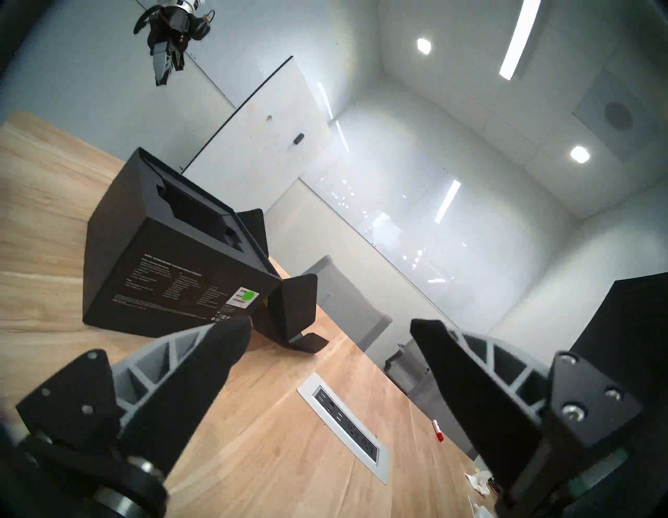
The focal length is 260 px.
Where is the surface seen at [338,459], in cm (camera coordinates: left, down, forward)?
(-1.2, 34.2, 37.6)

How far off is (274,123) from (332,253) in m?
1.469

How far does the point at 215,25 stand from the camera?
1.467 m

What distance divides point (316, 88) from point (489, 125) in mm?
1921

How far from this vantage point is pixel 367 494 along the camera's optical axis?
1.117 ft

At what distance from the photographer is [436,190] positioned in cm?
277.1

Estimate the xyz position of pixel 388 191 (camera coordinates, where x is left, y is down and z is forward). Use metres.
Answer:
(-0.663, -0.703, 2.887)

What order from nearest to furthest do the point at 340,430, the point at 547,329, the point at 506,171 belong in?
the point at 340,430 → the point at 547,329 → the point at 506,171

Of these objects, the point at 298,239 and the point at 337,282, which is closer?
the point at 337,282

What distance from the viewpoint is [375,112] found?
308.3 cm

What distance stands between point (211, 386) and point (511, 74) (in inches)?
101.95

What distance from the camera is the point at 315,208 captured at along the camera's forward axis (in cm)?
304.8

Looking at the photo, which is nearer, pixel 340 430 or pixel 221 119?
pixel 340 430

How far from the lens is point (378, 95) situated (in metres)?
3.119

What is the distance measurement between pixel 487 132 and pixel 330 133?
179.8cm

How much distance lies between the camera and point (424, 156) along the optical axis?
2.863 m

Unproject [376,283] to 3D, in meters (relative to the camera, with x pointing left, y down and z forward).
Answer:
(-0.495, 0.344, 2.750)

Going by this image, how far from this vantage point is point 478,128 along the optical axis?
8.828 feet

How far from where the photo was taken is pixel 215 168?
6.821 ft

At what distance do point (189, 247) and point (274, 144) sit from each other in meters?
2.393

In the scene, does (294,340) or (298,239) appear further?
(298,239)

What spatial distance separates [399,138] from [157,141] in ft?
8.265

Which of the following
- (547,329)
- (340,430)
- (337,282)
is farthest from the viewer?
(547,329)
